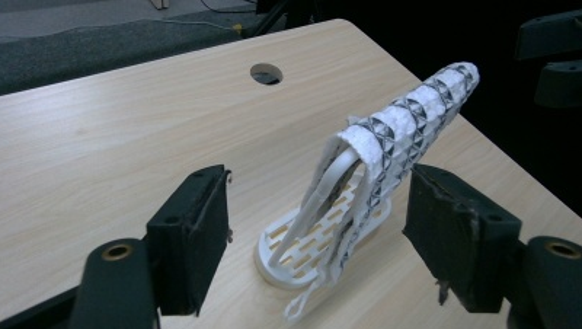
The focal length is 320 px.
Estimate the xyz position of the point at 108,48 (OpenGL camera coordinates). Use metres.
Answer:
(-0.762, 0.483, -1.316)

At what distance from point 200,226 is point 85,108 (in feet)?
1.212

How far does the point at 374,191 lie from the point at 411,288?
202 mm

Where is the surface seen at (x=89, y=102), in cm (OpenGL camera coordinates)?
(-23.7, 7.3, -37.1)

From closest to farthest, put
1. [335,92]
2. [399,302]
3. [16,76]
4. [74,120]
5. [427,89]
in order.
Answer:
1. [427,89]
2. [399,302]
3. [74,120]
4. [335,92]
5. [16,76]

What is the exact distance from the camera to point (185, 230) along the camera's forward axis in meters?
0.069

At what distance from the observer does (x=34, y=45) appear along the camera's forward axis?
4.043 feet

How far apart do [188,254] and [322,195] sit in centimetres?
10.6

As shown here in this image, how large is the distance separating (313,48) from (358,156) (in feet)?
1.403

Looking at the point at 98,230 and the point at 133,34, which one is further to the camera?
the point at 133,34

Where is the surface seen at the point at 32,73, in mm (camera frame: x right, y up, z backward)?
(-945, 333, -1155)

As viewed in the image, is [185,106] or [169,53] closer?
[185,106]

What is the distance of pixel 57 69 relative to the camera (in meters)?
1.194

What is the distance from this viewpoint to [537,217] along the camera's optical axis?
16.71 inches

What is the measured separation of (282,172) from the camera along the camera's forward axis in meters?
0.374

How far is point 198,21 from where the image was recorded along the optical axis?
156.3cm

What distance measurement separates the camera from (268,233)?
308 mm

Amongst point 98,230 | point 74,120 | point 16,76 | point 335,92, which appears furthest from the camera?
point 16,76

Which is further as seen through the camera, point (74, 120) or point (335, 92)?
point (335, 92)

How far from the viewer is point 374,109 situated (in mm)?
478

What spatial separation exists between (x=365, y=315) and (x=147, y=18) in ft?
5.357

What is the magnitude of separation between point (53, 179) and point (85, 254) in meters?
0.088

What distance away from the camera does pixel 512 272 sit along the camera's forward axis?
2.55 inches
